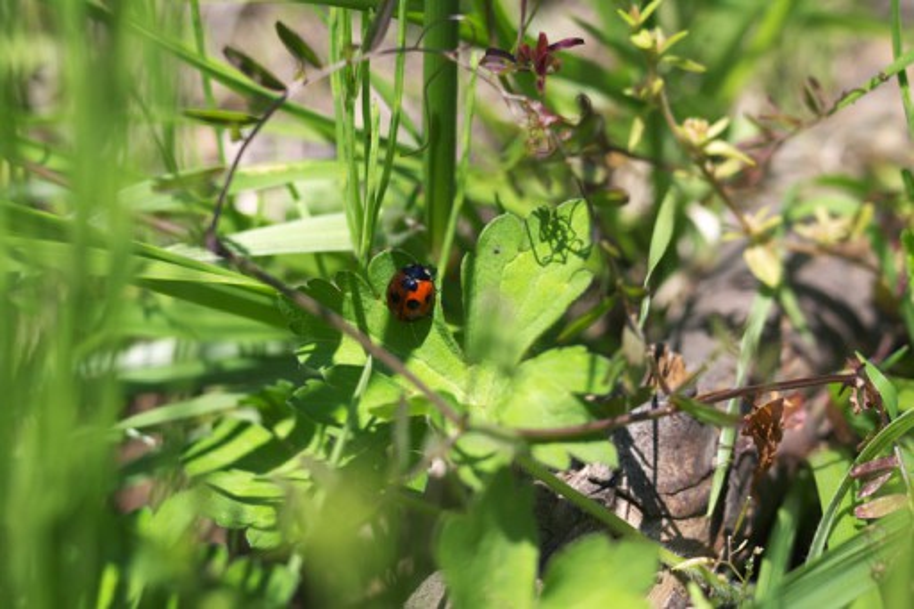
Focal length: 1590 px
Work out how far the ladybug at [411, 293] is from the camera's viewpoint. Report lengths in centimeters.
About 19.3 cm
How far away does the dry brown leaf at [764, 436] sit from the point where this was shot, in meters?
About 0.200 m
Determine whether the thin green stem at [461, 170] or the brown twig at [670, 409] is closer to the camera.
The brown twig
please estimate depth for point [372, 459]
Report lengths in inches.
About 7.6 in
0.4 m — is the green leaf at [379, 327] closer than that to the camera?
Yep
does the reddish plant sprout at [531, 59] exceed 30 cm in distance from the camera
Nope
